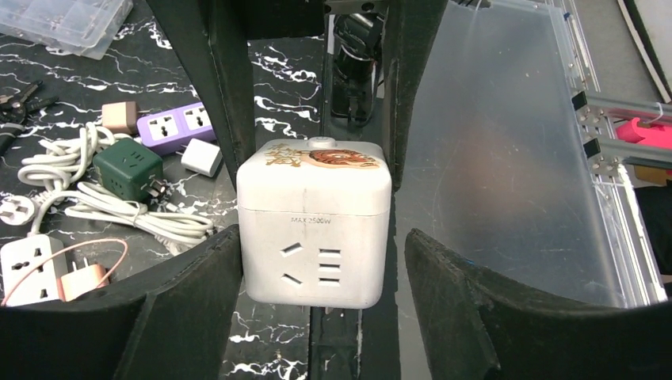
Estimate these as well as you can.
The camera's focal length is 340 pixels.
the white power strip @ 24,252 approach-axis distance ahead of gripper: 4 in
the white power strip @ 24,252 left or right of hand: left
